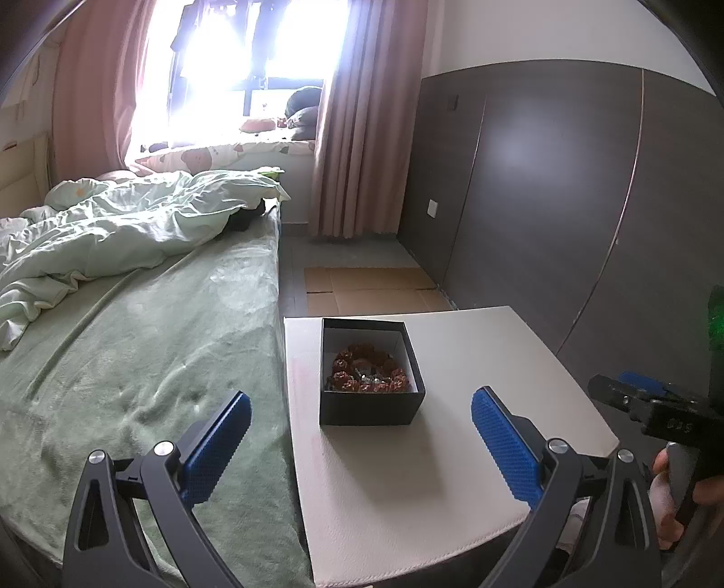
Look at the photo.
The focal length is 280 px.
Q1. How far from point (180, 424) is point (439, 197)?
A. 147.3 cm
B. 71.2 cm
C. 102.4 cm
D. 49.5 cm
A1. A

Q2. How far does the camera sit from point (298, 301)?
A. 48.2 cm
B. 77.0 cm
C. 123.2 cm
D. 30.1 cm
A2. C

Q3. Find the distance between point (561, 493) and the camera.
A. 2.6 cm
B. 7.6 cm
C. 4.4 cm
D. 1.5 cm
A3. C

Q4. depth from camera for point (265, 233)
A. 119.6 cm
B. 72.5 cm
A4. B

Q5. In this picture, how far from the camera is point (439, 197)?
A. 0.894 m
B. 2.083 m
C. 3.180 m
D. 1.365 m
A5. D

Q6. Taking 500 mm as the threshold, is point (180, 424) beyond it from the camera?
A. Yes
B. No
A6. B

